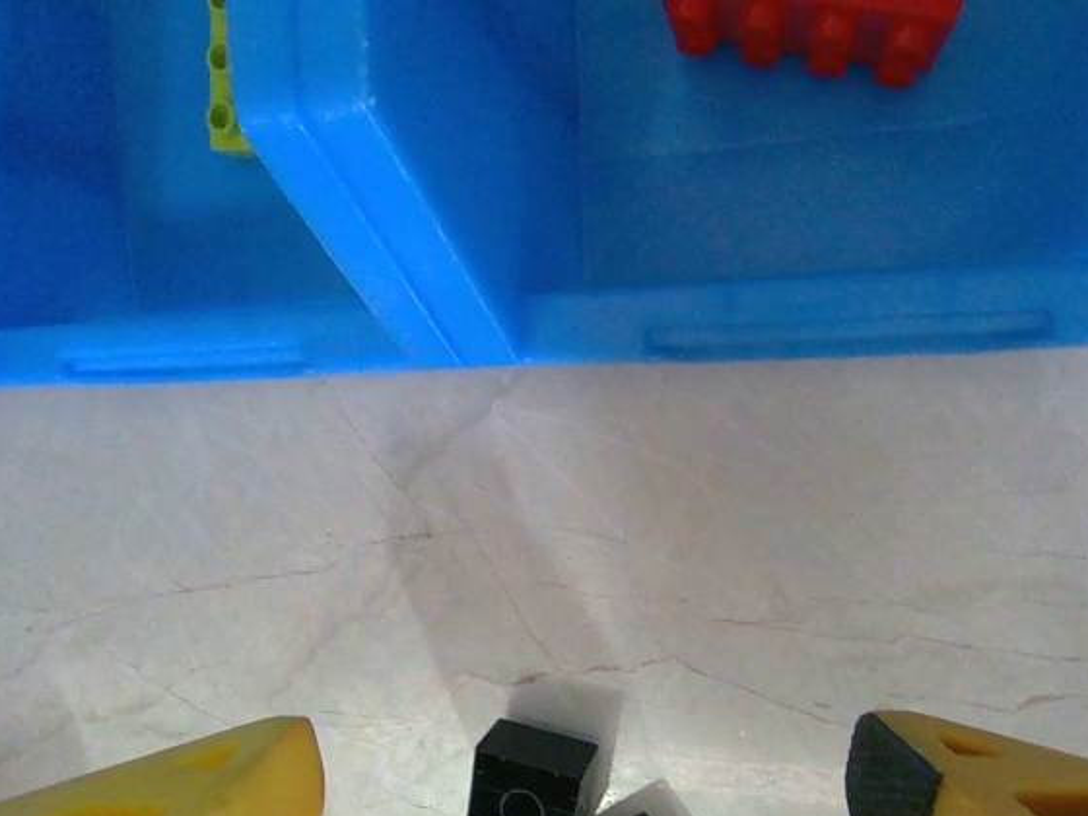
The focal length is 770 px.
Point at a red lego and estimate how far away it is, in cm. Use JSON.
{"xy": [896, 37], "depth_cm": 16.0}
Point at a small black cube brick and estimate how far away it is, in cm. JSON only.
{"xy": [533, 778], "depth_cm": 21.1}
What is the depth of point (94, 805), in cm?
7.0
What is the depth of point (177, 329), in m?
0.185
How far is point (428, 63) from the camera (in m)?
0.121
